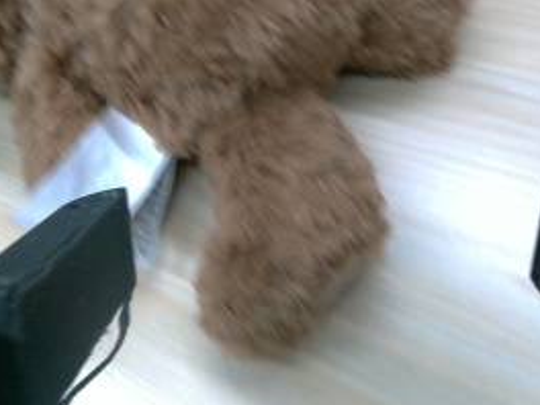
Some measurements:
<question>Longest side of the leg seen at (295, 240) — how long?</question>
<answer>That's around 9.8 centimetres.</answer>
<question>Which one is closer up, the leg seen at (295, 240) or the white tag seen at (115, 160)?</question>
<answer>The leg is closer.</answer>
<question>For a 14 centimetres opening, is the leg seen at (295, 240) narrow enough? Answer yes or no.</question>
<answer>Yes</answer>
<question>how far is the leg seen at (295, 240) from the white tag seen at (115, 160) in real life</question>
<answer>That's roughly 9.3 centimetres.</answer>
